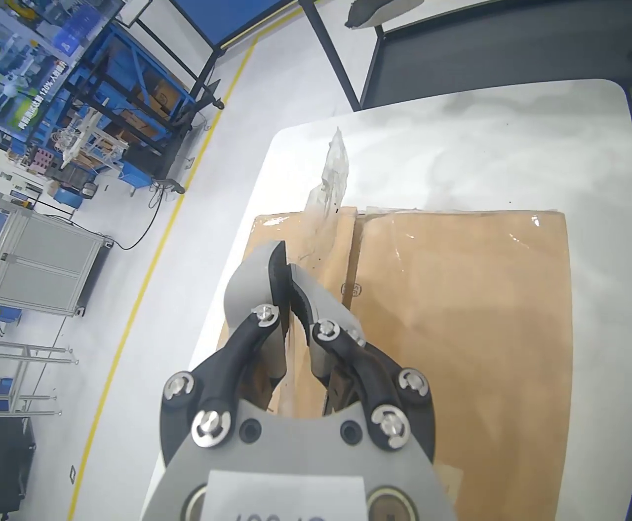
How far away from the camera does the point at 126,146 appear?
2.05 metres

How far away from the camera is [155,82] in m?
2.44

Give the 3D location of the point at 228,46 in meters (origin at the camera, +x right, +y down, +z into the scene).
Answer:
(-0.943, -2.812, 2.870)

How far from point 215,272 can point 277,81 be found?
66.18 inches

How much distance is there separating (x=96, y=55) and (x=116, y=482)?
3125mm

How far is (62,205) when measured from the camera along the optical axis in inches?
175.64

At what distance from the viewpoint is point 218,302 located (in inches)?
18.40

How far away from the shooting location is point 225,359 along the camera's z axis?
77 mm

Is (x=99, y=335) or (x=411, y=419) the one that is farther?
(x=99, y=335)

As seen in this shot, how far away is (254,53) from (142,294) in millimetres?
2671

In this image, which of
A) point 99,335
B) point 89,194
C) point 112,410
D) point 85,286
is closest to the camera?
point 112,410

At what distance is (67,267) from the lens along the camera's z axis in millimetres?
2351

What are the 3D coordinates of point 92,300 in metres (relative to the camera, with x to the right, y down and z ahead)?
(-2.306, 0.390, 2.484)

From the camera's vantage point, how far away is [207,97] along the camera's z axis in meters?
2.26

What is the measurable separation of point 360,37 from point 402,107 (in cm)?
173.5

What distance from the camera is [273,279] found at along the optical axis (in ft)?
0.35

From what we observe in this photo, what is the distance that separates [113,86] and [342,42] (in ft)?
6.29

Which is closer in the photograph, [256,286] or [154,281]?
[256,286]

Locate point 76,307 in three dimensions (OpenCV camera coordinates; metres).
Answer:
(-2.558, 0.482, 2.540)

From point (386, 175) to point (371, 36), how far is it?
5.891ft

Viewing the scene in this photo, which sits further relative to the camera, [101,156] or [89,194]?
[89,194]

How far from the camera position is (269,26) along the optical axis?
2.46m

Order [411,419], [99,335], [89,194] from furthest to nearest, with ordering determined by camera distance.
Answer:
[89,194] → [99,335] → [411,419]
